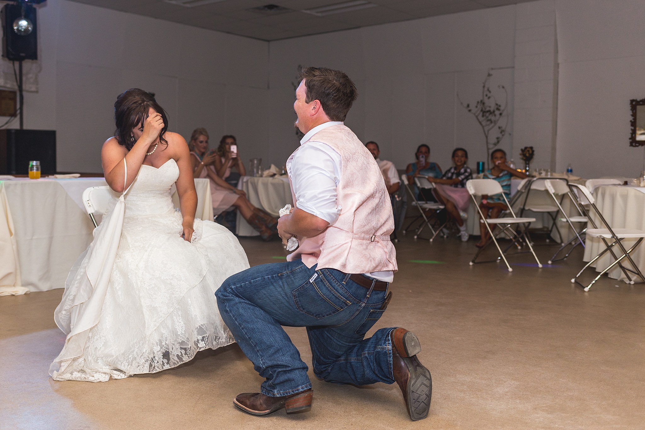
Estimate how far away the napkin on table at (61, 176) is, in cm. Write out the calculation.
Opposite edges: (47, 177), (80, 175)
Real size: about 27.7 cm
Apparent size = sqrt((80 - 47)^2 + (177 - 175)^2) = 33 px
Focal length: about 600 px
Depth = focal length * real size / apparent size = 600 * 27.7 / 33 = 503.6 cm
